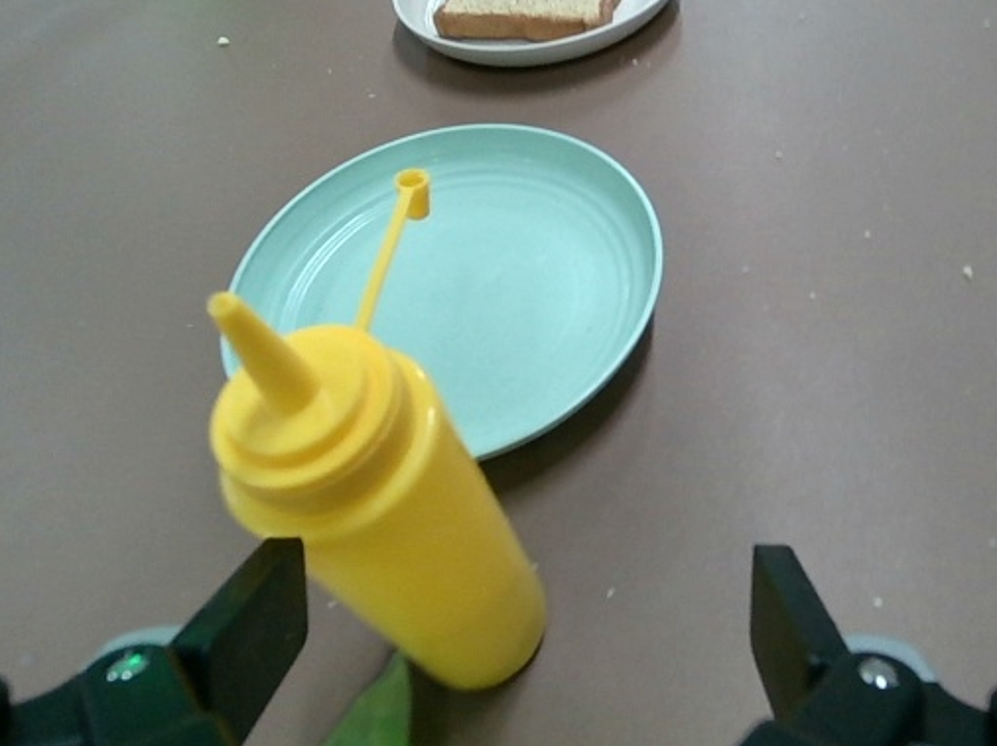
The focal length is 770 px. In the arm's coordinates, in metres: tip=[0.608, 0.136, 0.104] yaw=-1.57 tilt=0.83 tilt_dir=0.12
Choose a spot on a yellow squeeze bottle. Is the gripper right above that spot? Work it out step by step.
Yellow squeeze bottle: at (341, 455)
Where the gripper would land: (596, 678)
Gap right in the image ≈ -0.028 m
Gap up in the image ≈ 0.006 m
Image right, in the arm's axes = (cos(yaw), sin(yaw)) = (cos(-1.57), sin(-1.57)) = (0.001, -1.000)
Image up, in the arm's axes = (-sin(yaw), cos(yaw)) = (1.000, 0.001)
Move = gap right * image right + gap up * image up = -0.028 * (0.001, -1.000) + 0.006 * (1.000, 0.001) = (0.006, 0.028) m
Target = tip + move = (0.608, 0.136) + (0.006, 0.028) = (0.614, 0.164) m
Distance to move = sqrt(0.006^2 + 0.028^2) = 0.029 m
Lined up (within 0.02 m)? 0.029 >= 0.02, so no
